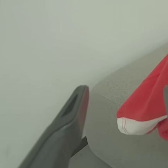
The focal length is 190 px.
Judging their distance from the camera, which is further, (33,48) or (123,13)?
(123,13)

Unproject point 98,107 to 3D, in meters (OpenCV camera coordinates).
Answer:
(0.041, 0.065, 0.535)

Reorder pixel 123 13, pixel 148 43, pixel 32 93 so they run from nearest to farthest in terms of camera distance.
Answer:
pixel 32 93 → pixel 123 13 → pixel 148 43

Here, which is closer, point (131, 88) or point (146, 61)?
point (131, 88)

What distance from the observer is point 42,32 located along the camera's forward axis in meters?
0.550

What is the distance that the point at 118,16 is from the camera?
27.60 inches

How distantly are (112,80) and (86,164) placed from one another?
37.4 cm

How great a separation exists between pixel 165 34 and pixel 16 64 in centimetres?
79.3

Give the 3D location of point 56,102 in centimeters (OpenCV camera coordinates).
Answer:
(-8.7, 6.1, 66.7)

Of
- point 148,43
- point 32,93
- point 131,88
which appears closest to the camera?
point 131,88

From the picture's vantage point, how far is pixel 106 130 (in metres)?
0.517

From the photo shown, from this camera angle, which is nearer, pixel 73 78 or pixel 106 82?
pixel 106 82

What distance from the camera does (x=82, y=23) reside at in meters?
0.618

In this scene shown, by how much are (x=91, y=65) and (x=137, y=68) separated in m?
0.182

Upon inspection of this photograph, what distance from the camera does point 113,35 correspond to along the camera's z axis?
2.354ft

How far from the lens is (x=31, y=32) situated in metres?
0.534

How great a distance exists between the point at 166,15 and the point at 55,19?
0.643 metres

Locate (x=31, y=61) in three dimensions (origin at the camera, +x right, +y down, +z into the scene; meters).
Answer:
(-0.140, -0.062, 0.562)

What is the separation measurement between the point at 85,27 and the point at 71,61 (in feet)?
0.397

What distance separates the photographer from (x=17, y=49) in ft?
1.730

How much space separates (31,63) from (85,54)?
0.613 ft

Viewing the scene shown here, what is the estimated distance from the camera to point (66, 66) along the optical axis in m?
0.639

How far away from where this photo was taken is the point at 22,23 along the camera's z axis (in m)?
0.512
